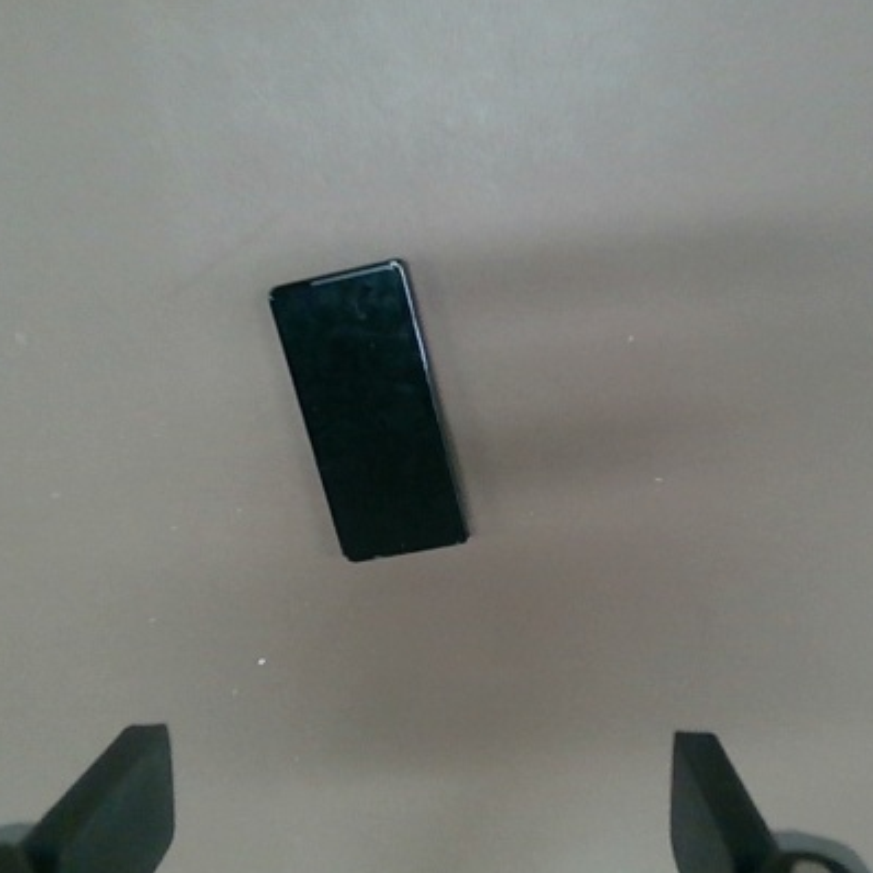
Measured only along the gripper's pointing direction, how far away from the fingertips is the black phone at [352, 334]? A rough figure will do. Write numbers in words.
twenty-nine centimetres
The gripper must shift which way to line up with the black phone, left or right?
left
